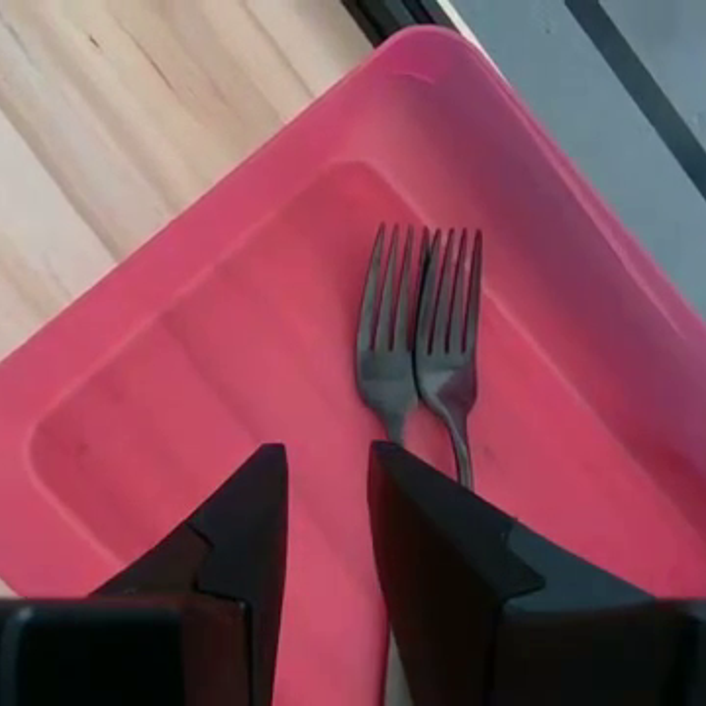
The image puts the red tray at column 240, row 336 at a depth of 0.224 m.
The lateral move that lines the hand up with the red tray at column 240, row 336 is 0.023 m left.
